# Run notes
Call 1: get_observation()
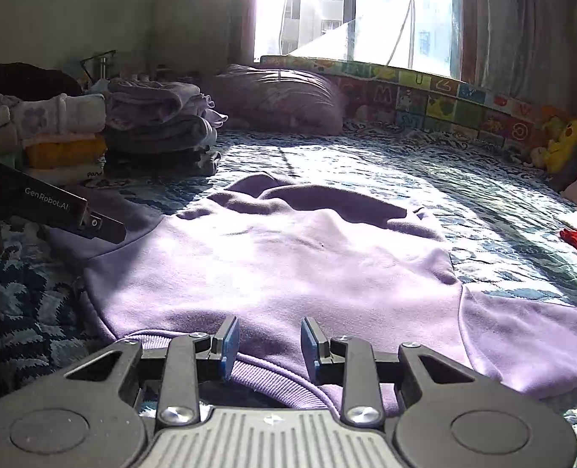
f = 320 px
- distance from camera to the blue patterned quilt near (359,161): 86 centimetres.
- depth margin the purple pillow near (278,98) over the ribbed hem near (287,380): 111 centimetres.
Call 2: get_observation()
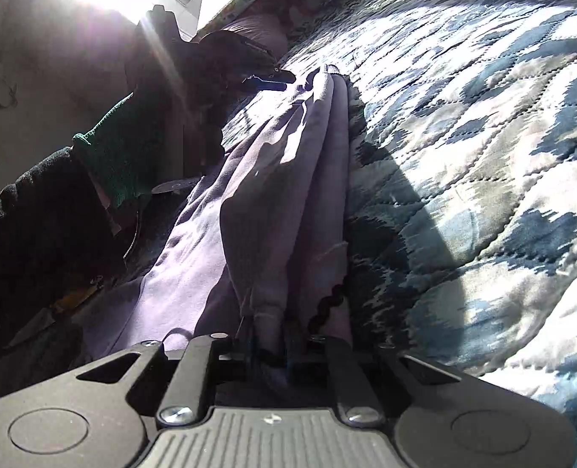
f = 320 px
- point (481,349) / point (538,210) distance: 6 centimetres.
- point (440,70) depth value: 22 centimetres.
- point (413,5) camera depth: 42 centimetres.
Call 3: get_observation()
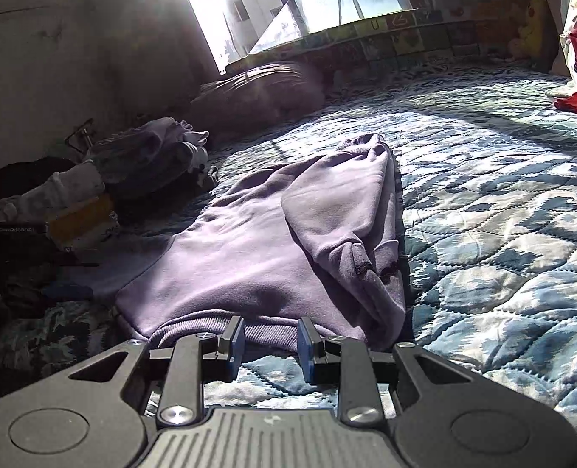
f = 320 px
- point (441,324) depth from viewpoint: 18 centimetres.
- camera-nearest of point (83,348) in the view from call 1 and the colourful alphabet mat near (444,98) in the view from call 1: Point (83,348) in the view from call 1.
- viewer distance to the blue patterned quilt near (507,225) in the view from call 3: 23 centimetres.
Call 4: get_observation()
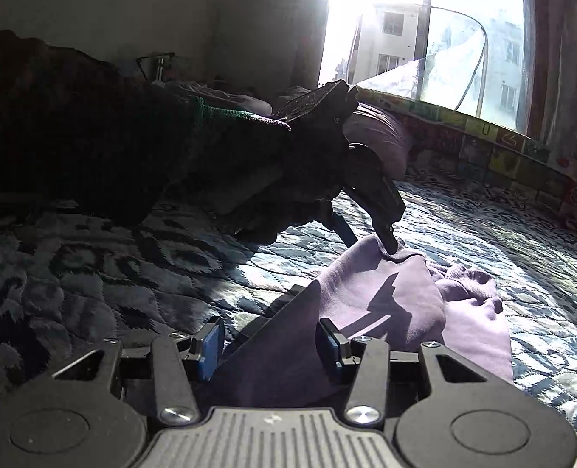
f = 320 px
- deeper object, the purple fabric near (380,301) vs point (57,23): Point (57,23).
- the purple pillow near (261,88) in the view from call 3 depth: 133 centimetres.
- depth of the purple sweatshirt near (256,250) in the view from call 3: 32 centimetres.
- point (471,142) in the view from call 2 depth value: 15 centimetres.
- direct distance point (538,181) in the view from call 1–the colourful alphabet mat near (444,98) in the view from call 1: 73 centimetres.
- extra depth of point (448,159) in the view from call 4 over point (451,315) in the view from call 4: 129 centimetres.
